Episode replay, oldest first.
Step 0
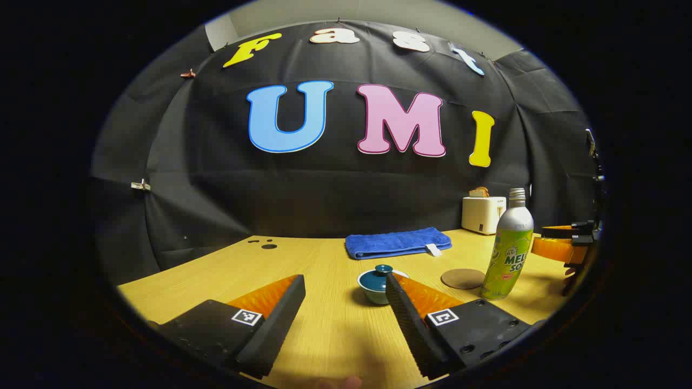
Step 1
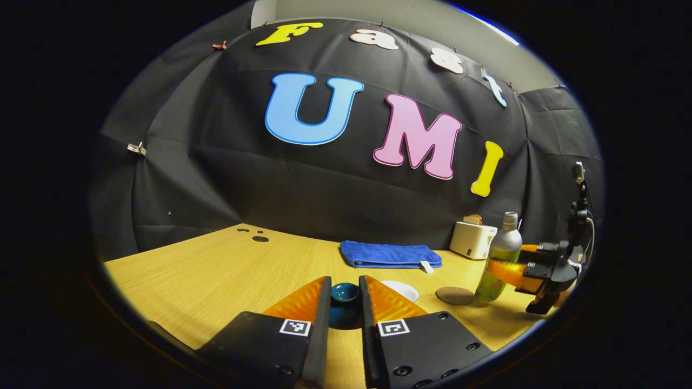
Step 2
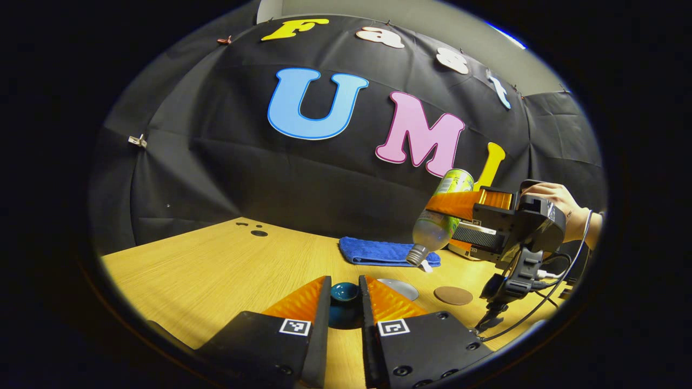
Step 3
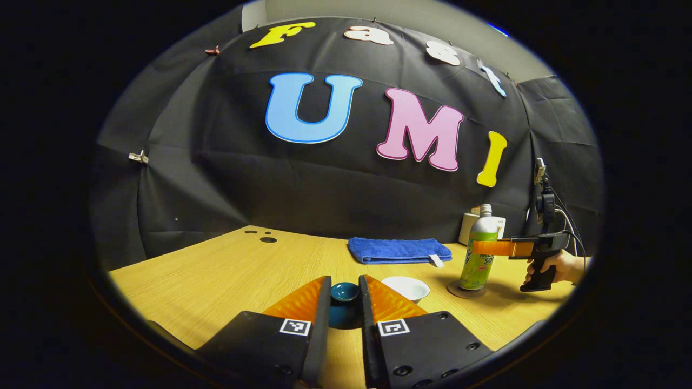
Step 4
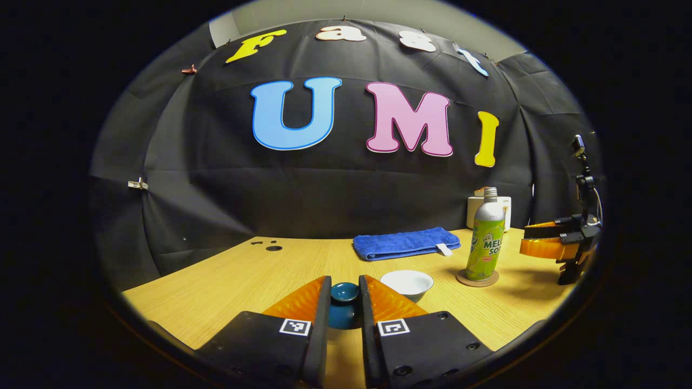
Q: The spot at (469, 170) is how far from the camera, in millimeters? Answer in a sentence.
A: The distance from the camera to the spot at (469, 170) comes out to 602 millimeters.
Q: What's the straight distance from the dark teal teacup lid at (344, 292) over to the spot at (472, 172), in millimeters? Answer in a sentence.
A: The 3D distance between the dark teal teacup lid at (344, 292) and the spot at (472, 172) comes to 776 millimeters.
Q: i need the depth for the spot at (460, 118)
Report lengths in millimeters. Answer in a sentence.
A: Measured from the camera, the spot at (460, 118) is 567 millimeters away.
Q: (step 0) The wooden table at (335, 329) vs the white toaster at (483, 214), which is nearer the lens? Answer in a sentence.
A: Between the white toaster at (483, 214) and the wooden table at (335, 329), the nearer to the camera turns out to be the wooden table.
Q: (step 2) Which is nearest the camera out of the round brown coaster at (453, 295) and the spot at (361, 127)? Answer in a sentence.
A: Comparing how far the round brown coaster at (453, 295) and the spot at (361, 127) are from the camera, the nearer is the round brown coaster at (453, 295).
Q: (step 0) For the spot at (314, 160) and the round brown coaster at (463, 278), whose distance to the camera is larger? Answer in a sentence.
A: Of the spot at (314, 160) and the round brown coaster at (463, 278), the more distant from the viewpoint is the spot at (314, 160).
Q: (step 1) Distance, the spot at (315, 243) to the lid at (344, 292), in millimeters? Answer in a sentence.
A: The estimated distance from the lid at (344, 292) to the spot at (315, 243) is 469 millimeters.
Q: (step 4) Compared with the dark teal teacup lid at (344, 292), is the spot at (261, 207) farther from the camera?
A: yes
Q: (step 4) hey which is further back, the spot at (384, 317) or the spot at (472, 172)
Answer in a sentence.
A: Of the spot at (384, 317) and the spot at (472, 172), the camera is farther from the spot at (472, 172).
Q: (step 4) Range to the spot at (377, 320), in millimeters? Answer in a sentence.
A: The distance from the camera to the spot at (377, 320) comes out to 70 millimeters.
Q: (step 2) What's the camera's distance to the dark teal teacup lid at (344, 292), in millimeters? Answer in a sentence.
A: The distance from the camera to the dark teal teacup lid at (344, 292) comes out to 118 millimeters.
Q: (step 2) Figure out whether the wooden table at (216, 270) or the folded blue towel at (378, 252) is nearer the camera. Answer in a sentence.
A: Comparing the folded blue towel at (378, 252) with the wooden table at (216, 270), the nearer to the camera is the wooden table.
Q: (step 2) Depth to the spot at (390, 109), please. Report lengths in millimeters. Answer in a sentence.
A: The depth at the spot at (390, 109) is 542 millimeters.
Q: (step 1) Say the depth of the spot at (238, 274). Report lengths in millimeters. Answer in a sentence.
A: The spot at (238, 274) is at a depth of 244 millimeters.
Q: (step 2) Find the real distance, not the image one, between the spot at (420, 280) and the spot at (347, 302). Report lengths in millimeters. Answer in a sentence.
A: Measured point to point, the spot at (420, 280) and the spot at (347, 302) are 325 millimeters apart.
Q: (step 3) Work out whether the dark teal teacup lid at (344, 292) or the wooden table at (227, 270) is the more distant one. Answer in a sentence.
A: Of the dark teal teacup lid at (344, 292) and the wooden table at (227, 270), the more distant from the viewpoint is the wooden table.
